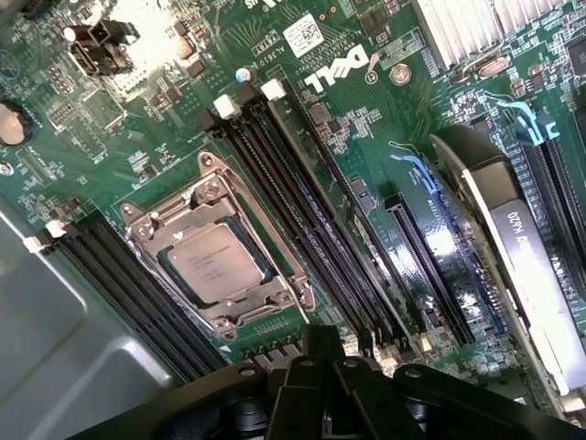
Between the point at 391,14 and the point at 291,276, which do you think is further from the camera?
the point at 291,276

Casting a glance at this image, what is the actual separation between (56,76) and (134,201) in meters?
0.067

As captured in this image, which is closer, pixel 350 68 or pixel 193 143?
pixel 350 68

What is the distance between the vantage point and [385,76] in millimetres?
146

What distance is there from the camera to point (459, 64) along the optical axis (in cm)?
14.0

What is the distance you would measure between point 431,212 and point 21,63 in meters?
0.205

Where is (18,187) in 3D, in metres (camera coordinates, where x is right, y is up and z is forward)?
(-0.153, 0.020, 0.199)

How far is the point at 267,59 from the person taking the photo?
15.0cm

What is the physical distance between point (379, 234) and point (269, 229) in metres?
0.055

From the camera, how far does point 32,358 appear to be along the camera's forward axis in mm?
184

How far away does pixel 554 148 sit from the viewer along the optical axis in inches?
5.51

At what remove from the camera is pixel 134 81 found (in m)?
0.163

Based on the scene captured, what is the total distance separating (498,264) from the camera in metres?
0.100

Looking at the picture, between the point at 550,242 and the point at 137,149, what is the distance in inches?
7.90

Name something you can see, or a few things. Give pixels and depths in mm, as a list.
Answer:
- card [527, 266]: 97 mm
- motherboard [166, 82]: 161 mm
- cpu [213, 262]: 191 mm
- finned heatsink [468, 32]: 127 mm

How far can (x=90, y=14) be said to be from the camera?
0.152m

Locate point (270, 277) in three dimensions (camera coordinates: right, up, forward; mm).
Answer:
(-12, -28, 193)

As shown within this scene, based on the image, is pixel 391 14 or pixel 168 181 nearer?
pixel 391 14
